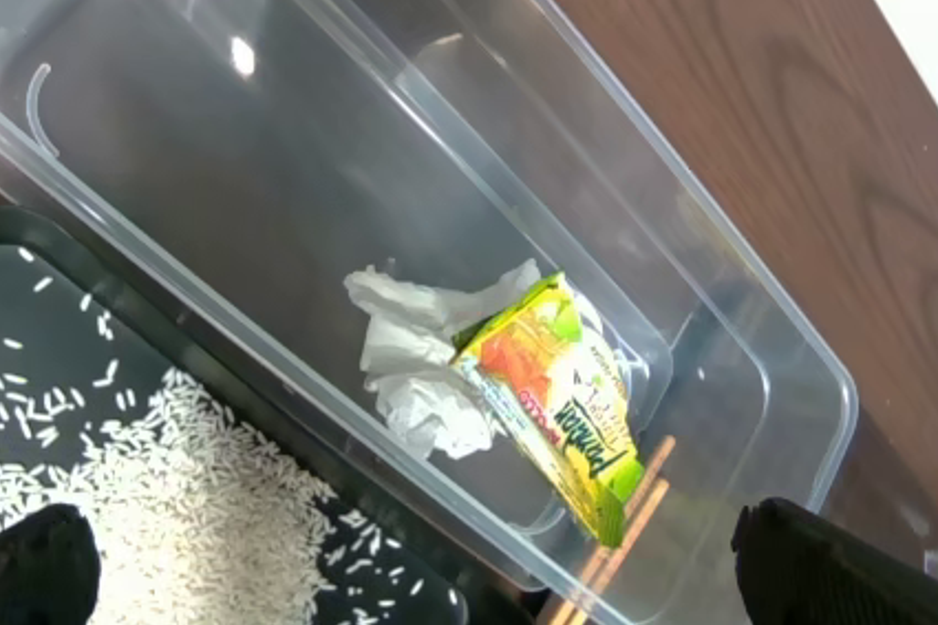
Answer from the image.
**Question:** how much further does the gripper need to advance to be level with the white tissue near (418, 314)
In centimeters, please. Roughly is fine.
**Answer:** ~17 cm

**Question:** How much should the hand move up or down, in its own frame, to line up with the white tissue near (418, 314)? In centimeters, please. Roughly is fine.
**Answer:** down 6 cm

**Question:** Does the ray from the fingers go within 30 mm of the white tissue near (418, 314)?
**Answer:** nope

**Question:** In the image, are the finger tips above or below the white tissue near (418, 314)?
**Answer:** below

